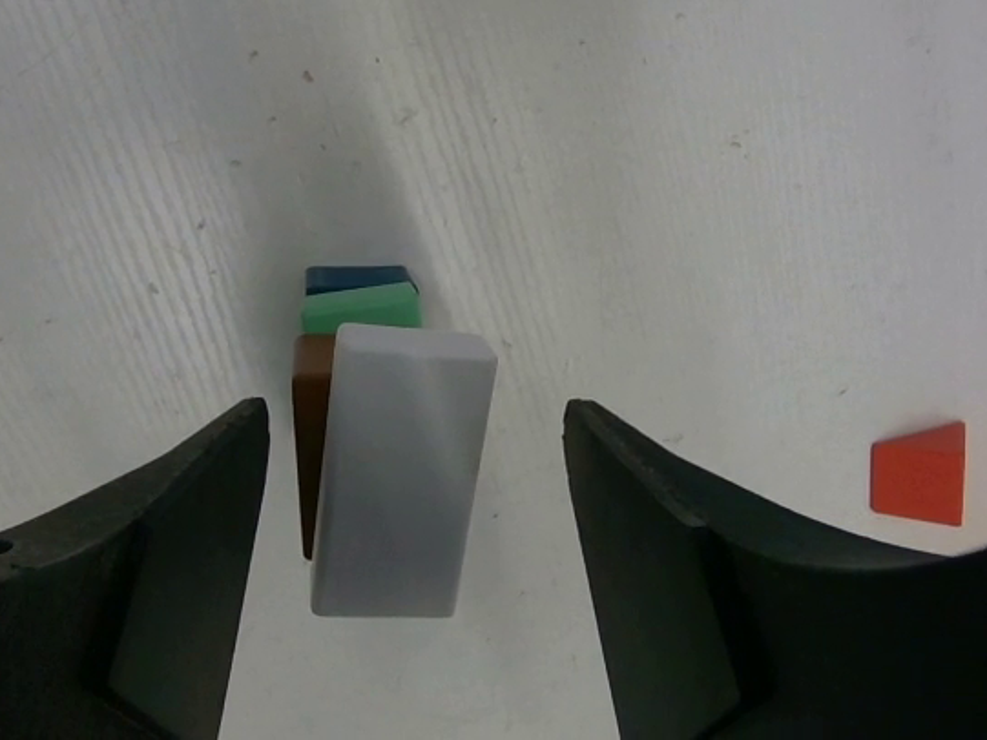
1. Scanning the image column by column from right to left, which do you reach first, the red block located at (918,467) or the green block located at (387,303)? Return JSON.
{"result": "the red block"}
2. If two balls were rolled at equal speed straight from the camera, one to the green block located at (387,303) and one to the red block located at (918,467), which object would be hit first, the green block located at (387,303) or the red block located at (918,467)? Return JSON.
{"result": "the green block"}
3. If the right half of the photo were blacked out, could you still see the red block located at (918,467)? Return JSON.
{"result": "no"}
